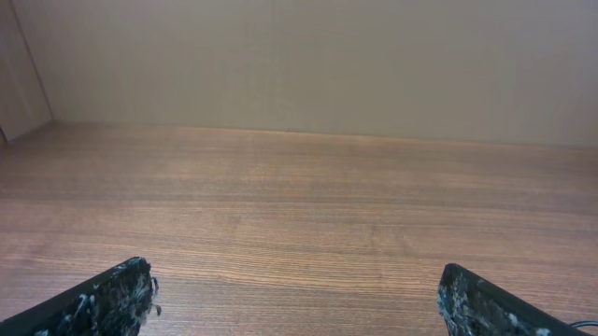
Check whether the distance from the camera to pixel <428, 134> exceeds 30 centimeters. Yep.
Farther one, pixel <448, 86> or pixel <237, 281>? Probably pixel <448, 86>.
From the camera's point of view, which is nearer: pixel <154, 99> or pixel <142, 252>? Pixel <142, 252> is closer.
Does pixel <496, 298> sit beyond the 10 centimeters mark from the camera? Nope.
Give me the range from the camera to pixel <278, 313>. Looks like 27.3 centimeters.
